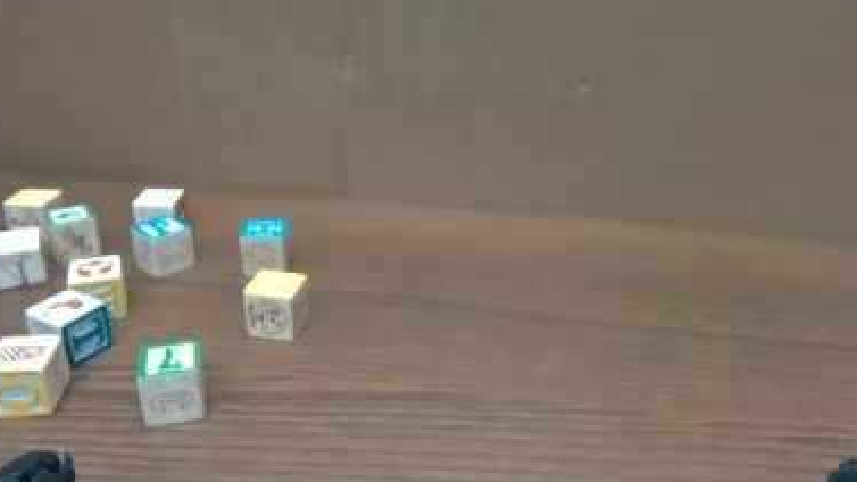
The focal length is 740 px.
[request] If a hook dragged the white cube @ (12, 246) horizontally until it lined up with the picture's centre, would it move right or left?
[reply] Right.
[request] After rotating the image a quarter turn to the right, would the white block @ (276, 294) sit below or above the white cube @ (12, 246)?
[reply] Below.
